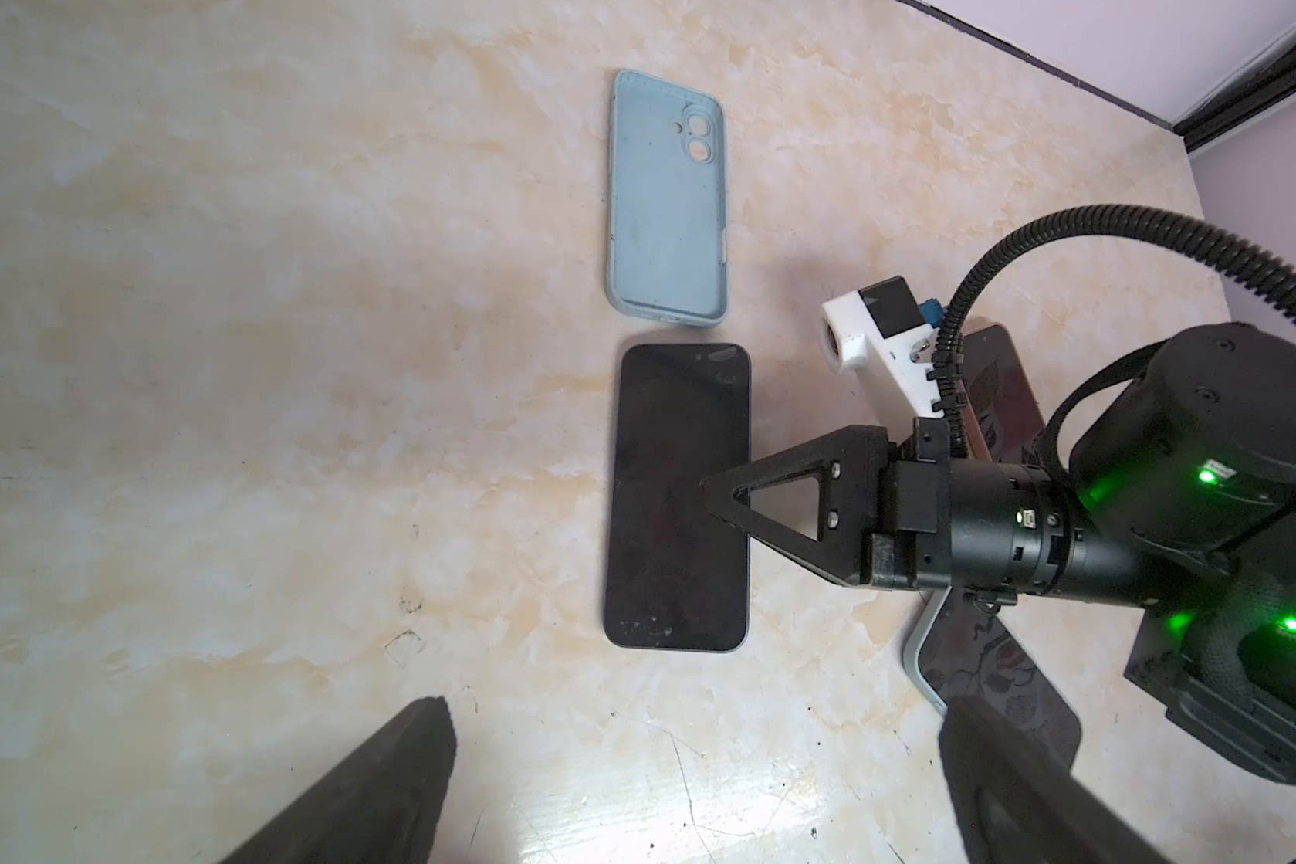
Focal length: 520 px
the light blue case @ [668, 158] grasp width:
7.5 cm
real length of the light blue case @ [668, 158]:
15.4 cm
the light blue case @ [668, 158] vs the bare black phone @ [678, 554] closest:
the bare black phone
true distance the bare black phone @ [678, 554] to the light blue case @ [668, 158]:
22.8 cm
